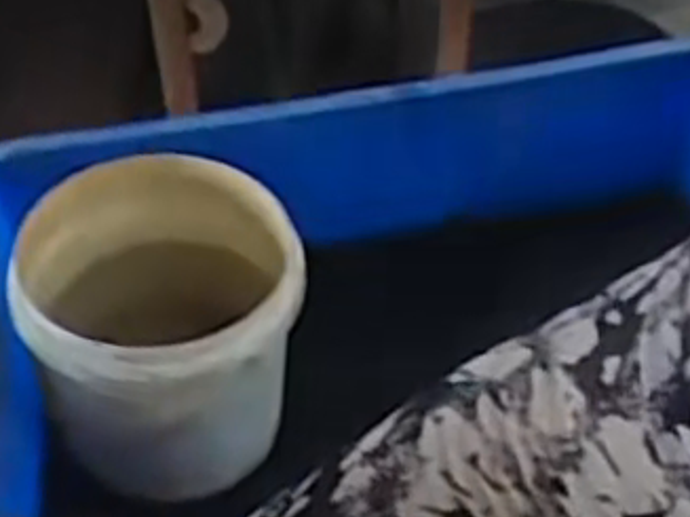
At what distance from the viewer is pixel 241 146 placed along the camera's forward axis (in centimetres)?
81.8

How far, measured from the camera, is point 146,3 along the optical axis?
1330 millimetres

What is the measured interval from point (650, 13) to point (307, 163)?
1.708 m

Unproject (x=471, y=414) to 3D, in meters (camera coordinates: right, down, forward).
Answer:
(0.033, 0.040, 0.313)

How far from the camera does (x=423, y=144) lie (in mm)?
849

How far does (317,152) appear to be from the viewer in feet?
2.720

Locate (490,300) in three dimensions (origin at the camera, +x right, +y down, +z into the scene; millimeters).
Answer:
(124, 36, 1036)

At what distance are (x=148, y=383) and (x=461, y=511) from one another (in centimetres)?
34.5

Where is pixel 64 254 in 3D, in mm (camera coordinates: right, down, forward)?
(-175, -3, 750)

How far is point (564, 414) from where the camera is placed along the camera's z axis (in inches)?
11.58

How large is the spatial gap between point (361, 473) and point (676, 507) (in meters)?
0.086

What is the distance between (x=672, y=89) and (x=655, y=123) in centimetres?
3.2

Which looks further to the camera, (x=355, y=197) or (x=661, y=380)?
(x=355, y=197)

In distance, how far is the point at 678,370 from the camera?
26.9 cm

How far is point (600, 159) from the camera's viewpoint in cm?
91.5

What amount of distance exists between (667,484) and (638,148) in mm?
674

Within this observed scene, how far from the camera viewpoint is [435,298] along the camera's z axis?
1012 millimetres

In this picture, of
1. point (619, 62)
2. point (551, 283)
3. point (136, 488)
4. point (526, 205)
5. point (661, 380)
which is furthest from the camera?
point (551, 283)

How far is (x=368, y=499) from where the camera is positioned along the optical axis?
31.8 cm

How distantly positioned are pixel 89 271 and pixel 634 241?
47.7 cm

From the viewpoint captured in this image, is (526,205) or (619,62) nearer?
(619,62)

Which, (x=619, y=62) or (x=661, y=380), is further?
(x=619, y=62)

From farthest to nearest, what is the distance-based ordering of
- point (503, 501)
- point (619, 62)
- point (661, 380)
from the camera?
point (619, 62), point (503, 501), point (661, 380)
